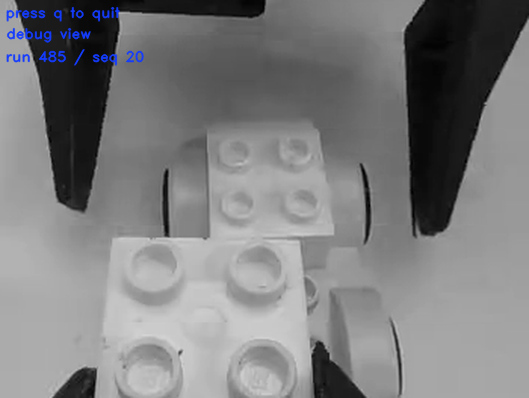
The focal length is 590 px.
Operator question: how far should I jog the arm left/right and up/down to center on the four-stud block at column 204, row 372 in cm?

Left: 0.0 centimeters / up: 0.9 centimeters.

